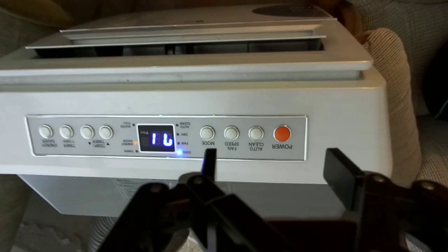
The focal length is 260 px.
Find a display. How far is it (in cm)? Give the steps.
Position in the image: (156, 134)
Endpoints: (138, 138), (174, 138)
Apparent size = 174 − 138 = 36 px
Actual size ≈ 4.1 cm
Distance = focal length × actual size / apparent size = 260 × 4.1 / 36 = 29.6 cm
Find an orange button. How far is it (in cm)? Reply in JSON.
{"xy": [282, 132], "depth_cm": 26.1}
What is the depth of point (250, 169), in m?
0.276
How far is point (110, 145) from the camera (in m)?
0.290
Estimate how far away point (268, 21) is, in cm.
37.8
